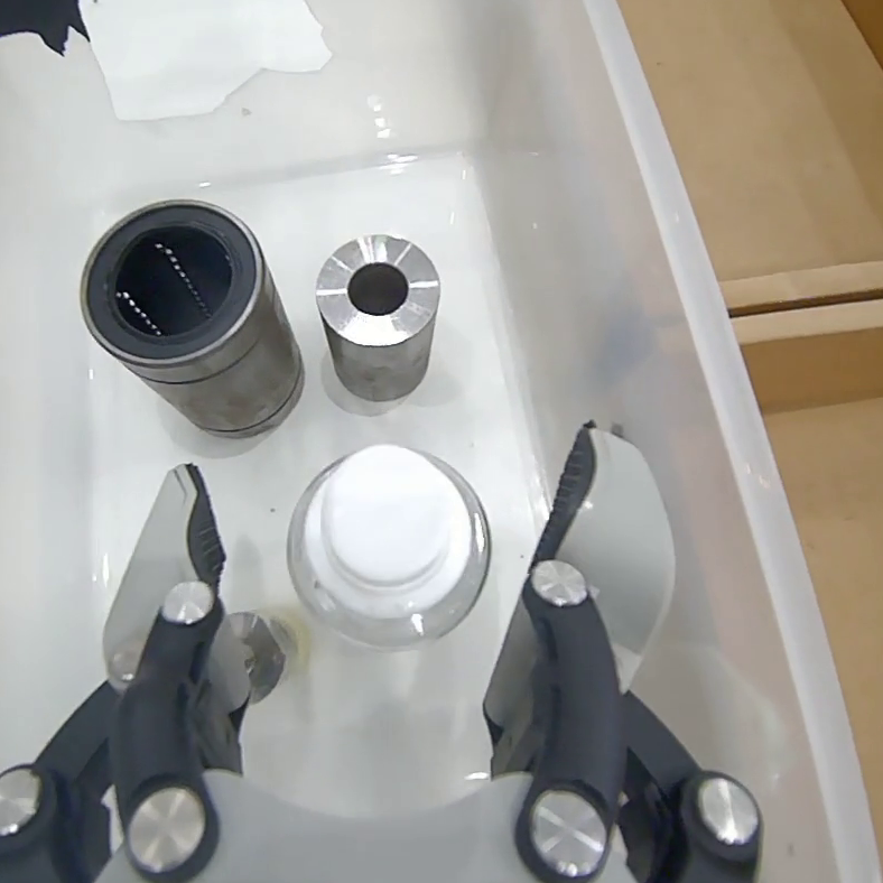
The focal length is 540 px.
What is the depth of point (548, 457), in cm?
20.0
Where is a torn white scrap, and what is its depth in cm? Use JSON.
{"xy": [195, 21], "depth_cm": 16.7}
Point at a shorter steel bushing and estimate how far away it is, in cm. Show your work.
Pixel: (377, 335)
Edge pixels: (317, 306), (434, 328)
Apparent size = sqrt((434 - 317)^2 + (328 - 306)^2) = 119 px
True size ≈ 3.6 cm
Depth = focal length * true size / apparent size = 540 * 3.6 / 119 = 16.3 cm
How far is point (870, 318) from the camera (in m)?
0.139
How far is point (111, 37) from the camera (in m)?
0.167
